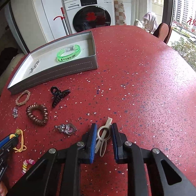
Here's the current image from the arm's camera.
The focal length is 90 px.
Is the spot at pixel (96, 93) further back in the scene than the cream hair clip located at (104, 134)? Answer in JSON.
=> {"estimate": true}
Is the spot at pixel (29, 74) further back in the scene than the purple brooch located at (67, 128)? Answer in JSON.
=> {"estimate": true}
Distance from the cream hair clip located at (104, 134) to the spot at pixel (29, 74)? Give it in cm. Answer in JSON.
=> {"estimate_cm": 30.5}
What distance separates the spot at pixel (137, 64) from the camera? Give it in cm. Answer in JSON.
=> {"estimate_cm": 19.4}
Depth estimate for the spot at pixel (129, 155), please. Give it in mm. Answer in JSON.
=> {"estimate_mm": 59}
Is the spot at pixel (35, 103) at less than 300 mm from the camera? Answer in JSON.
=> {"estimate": true}
